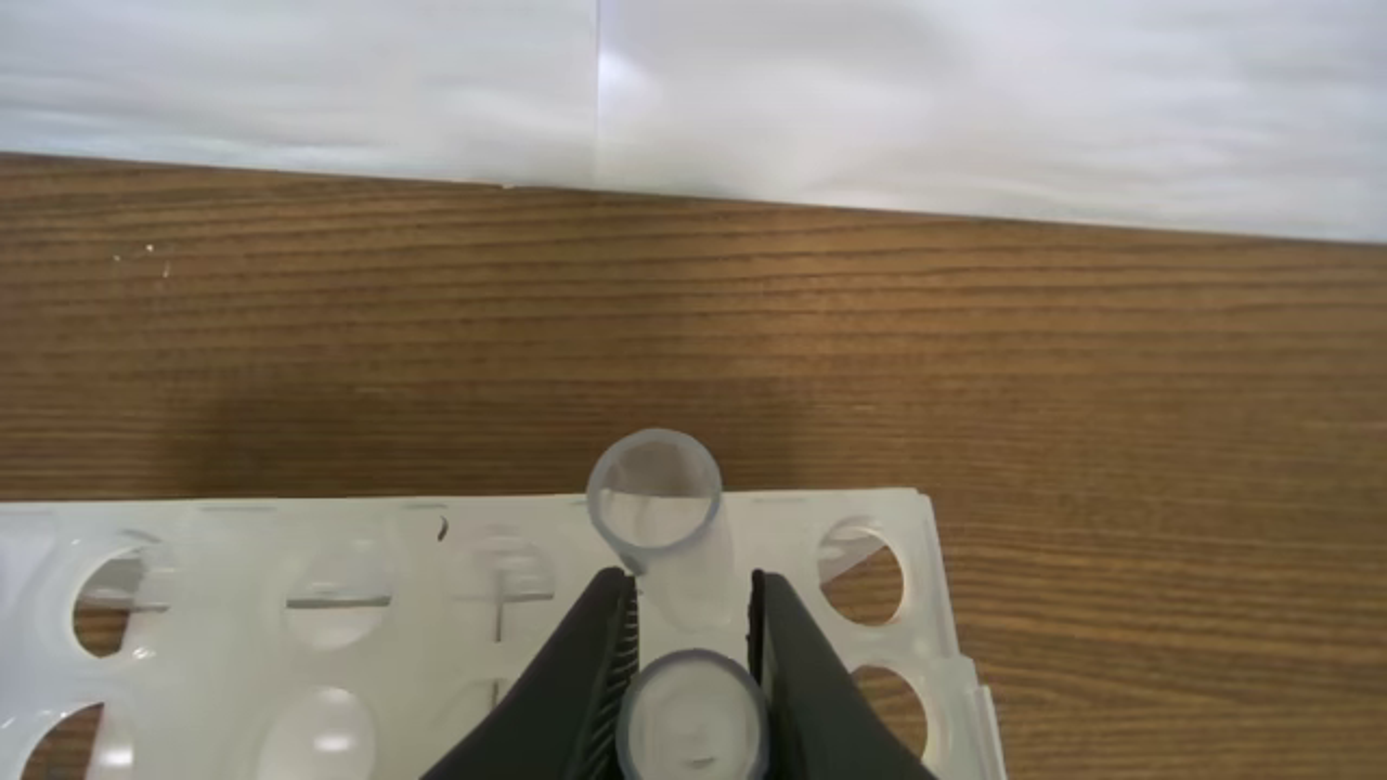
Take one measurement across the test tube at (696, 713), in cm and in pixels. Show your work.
Real span ≈ 1.6 cm
Edge pixels: (620, 713), (766, 713)
Span in the image = 766 - 620 = 146 px
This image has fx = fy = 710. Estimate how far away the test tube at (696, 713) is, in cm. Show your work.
Depth = focal length * real span / span in the image = 710 * 1.6 / 146 = 7.8 cm
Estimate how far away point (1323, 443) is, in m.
0.262
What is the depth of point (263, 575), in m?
0.124
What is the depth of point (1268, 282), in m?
0.294
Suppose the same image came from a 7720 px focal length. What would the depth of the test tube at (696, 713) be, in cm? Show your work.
Depth = focal length * real span / span in the image = 7720 * 1.6 / 146 = 84.6 cm
